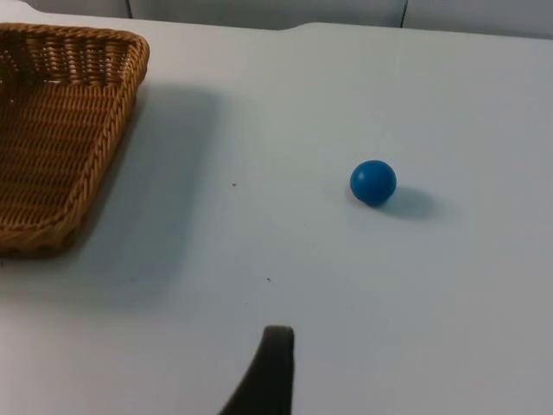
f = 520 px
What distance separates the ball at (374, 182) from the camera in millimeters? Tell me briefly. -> 490 mm from the camera.
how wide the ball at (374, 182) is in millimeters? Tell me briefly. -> Something like 44 mm.
